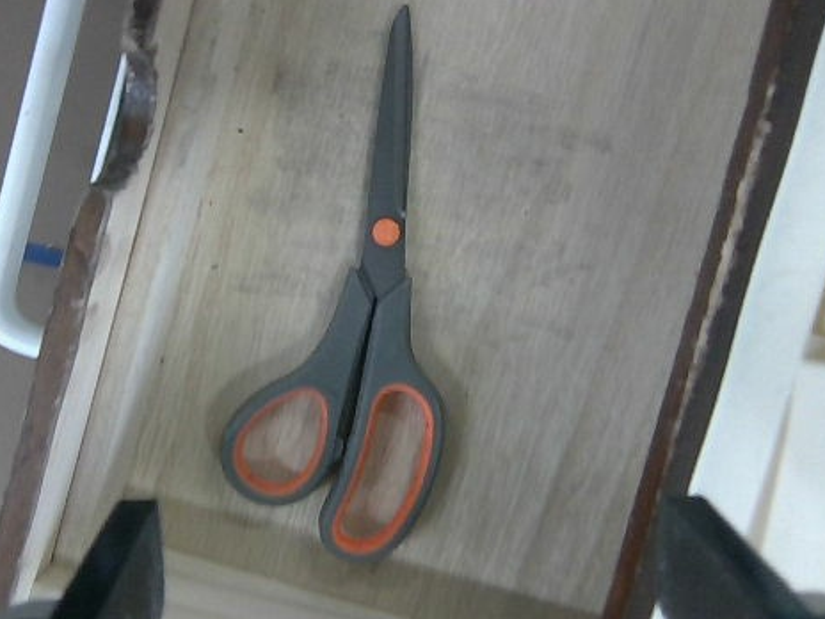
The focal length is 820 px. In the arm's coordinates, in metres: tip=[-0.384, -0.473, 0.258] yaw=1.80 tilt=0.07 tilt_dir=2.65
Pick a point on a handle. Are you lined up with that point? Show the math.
Handle: pixel (377, 498)
Going straight down, the gripper lands at: (362, 427)
Offset right in the image ≈ 0.006 m
Offset up in the image ≈ -0.027 m
Image right, in the arm's axes = (cos(yaw), sin(yaw)) = (cos(1.80), sin(1.80)) = (-0.227, 0.974)
Image up, in the arm's axes = (-sin(yaw), cos(yaw)) = (-0.974, -0.227)
Move = offset right × image right + offset up × image up = 0.006 × (-0.227, 0.974) + (-0.027) × (-0.974, -0.227) = (0.025, 0.012) m
Target = tip + move = (-0.384, -0.473) + (0.025, 0.012) = (-0.359, -0.461) m
Length of the move = √(0.025² + 0.012²) = 0.028 m
Lined up (within 0.02 m)? 0.028 ≥ 0.02, so no
